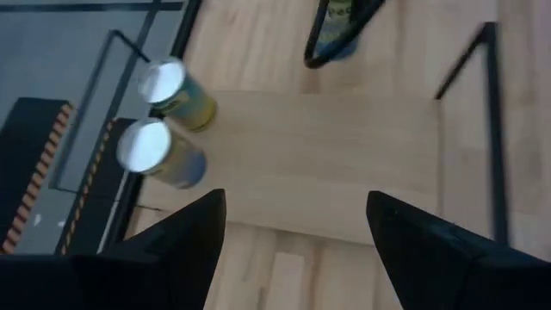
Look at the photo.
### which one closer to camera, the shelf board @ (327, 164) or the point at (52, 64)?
shelf board @ (327, 164)

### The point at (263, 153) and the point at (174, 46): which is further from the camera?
point at (174, 46)

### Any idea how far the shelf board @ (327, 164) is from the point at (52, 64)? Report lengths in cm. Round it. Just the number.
241

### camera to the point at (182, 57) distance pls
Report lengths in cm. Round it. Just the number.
54

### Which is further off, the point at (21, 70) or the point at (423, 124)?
point at (21, 70)

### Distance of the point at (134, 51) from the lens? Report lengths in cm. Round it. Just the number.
172

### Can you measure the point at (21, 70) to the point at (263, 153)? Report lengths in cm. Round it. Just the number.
254

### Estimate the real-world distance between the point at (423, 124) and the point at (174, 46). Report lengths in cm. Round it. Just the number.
46

